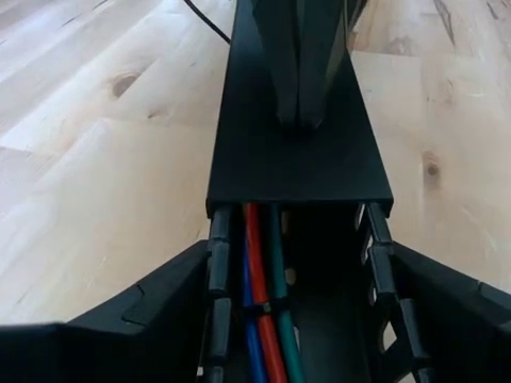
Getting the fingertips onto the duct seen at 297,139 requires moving 0.0 inches left, 1.3 inches up and 0.8 inches forward.
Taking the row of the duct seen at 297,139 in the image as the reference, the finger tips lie below it.
